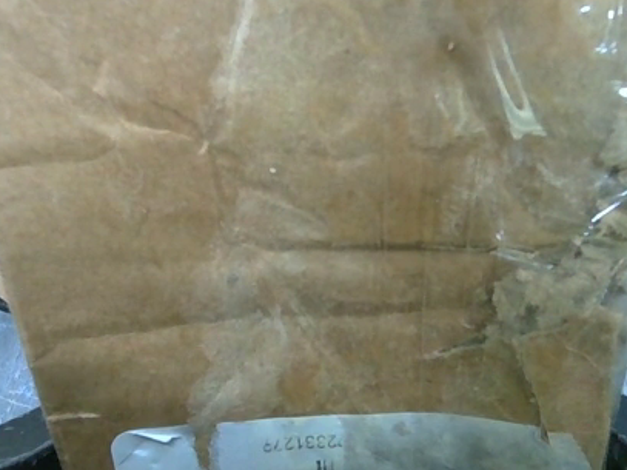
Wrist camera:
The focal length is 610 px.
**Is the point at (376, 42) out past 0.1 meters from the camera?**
no

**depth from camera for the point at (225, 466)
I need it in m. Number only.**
0.074

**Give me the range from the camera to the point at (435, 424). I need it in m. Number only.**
0.072

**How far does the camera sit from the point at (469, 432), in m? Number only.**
0.072

